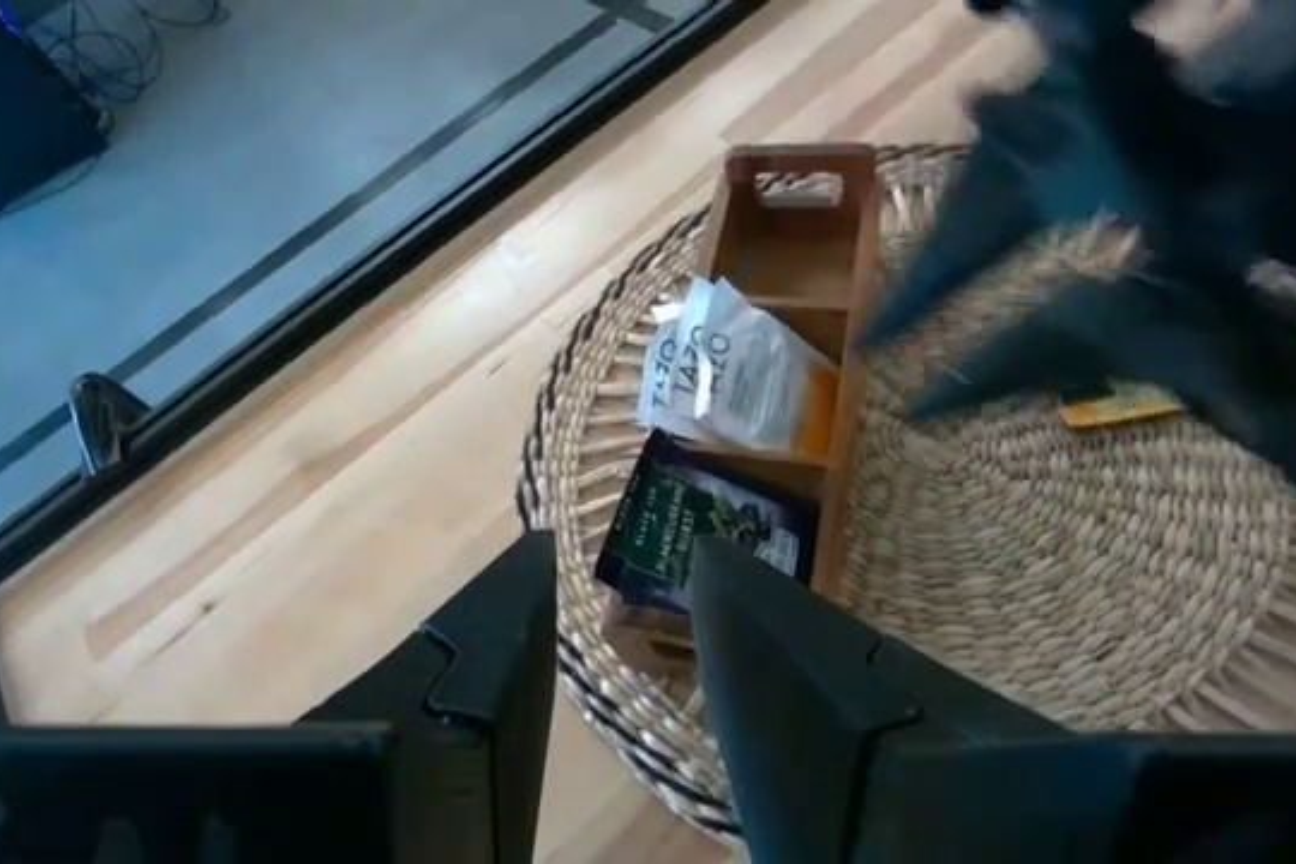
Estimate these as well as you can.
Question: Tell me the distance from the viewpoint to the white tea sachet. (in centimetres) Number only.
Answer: 30.1

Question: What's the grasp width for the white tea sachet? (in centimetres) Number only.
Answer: 7.0

